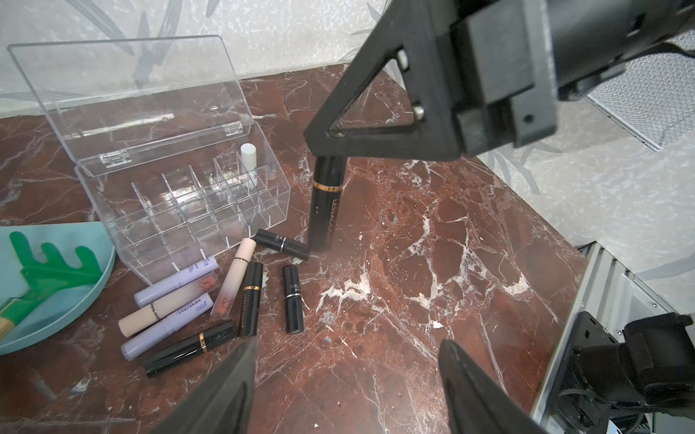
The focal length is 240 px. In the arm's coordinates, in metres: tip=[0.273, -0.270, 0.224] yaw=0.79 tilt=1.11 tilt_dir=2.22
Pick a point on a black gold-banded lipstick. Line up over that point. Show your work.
Black gold-banded lipstick: pixel (201, 342)
Spot straight below the gripper: (291, 385)
Offset right in the image ~ -0.095 m
Offset up in the image ~ 0.031 m
Image right, in the arm's axes = (cos(yaw), sin(yaw)) = (cos(0.79), sin(0.79)) = (0.704, 0.710)
Image up, in the arm's axes = (-sin(yaw), cos(yaw)) = (-0.710, 0.704)
Move = offset right * image right + offset up * image up = -0.095 * (0.704, 0.710) + 0.031 * (-0.710, 0.704) = (-0.089, -0.046) m
Target = tip + move = (0.273, -0.270) + (-0.089, -0.046) = (0.184, -0.316) m
Length of the move = sqrt((-0.089)**2 + (-0.046)**2) = 0.100 m
Already lined up (within 0.02 m)? 0.100 >= 0.02, so no
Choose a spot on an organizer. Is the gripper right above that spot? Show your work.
Organizer: pixel (172, 149)
Spot straight below the gripper: (291, 385)
Offset right in the image ~ -0.165 m
Offset up in the image ~ 0.199 m
Image right, in the arm's axes = (cos(yaw), sin(yaw)) = (cos(0.79), sin(0.79)) = (0.704, 0.710)
Image up, in the arm's axes = (-sin(yaw), cos(yaw)) = (-0.710, 0.704)
Move = offset right * image right + offset up * image up = -0.165 * (0.704, 0.710) + 0.199 * (-0.710, 0.704) = (-0.257, 0.023) m
Target = tip + move = (0.273, -0.270) + (-0.257, 0.023) = (0.016, -0.247) m
Length of the move = sqrt((-0.257)**2 + 0.023**2) = 0.258 m
Lined up (within 0.02 m)? 0.258 >= 0.02, so no
